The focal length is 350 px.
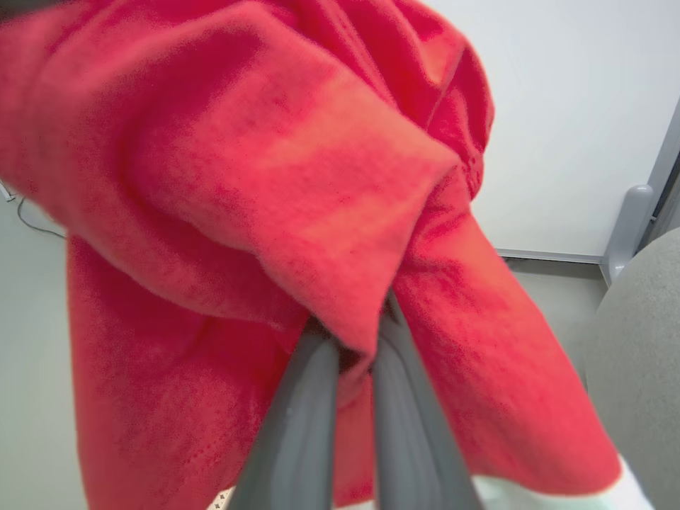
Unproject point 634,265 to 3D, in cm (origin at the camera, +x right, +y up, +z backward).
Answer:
(33.9, -1.3, -37.2)

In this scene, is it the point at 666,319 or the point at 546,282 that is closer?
the point at 666,319

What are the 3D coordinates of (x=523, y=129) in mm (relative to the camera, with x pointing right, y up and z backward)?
(304, 208, -553)

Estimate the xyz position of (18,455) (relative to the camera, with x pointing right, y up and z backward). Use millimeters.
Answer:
(-572, -356, -609)

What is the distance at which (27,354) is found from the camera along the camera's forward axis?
31.34 inches

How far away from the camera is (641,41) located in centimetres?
42.7

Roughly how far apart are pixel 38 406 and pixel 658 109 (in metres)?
1.203

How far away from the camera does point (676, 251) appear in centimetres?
32.0

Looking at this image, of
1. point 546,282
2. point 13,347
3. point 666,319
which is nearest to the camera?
point 666,319

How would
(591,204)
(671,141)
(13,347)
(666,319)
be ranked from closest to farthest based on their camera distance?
(666,319) → (671,141) → (591,204) → (13,347)

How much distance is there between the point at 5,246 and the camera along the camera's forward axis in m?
1.206

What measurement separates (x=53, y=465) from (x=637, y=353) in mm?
864

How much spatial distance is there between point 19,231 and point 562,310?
5.662 feet

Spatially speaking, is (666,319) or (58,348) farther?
(58,348)

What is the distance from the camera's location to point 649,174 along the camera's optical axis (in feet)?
1.737

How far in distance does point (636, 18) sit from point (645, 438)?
1.677ft

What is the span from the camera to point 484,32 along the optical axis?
1.594 ft

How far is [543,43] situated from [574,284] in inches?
19.15

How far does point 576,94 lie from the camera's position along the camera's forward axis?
49.3 centimetres

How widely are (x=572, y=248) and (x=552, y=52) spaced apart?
376 millimetres

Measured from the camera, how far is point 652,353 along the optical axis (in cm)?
28.9

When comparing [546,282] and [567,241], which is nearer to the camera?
[567,241]

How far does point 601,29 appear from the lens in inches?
17.10
